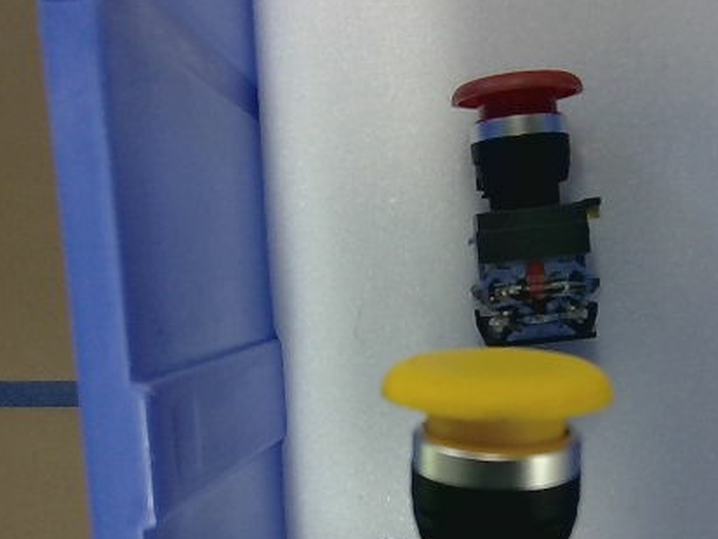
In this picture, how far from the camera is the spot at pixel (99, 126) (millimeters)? about 177 millimeters
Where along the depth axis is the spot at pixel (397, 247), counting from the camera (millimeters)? about 262 millimeters
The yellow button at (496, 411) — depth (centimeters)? about 13.8 centimeters
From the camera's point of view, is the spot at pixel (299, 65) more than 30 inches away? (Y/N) N
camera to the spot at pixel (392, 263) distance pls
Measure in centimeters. about 26.2 centimeters
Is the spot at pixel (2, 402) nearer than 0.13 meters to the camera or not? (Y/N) N
